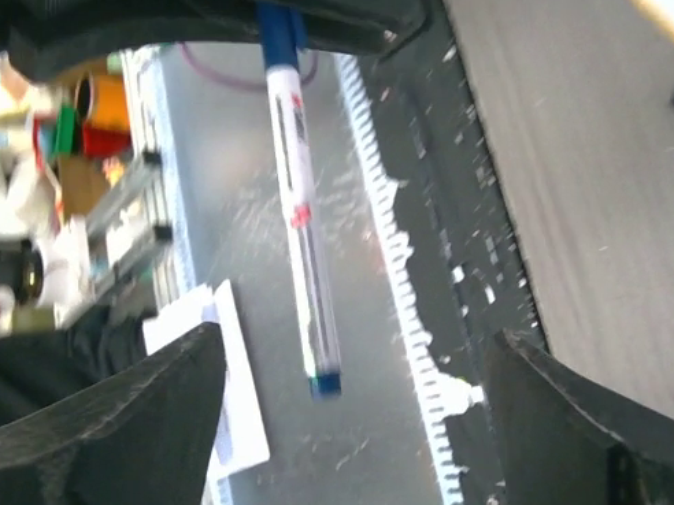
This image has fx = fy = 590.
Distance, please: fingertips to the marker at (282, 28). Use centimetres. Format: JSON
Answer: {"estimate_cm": 10.1}
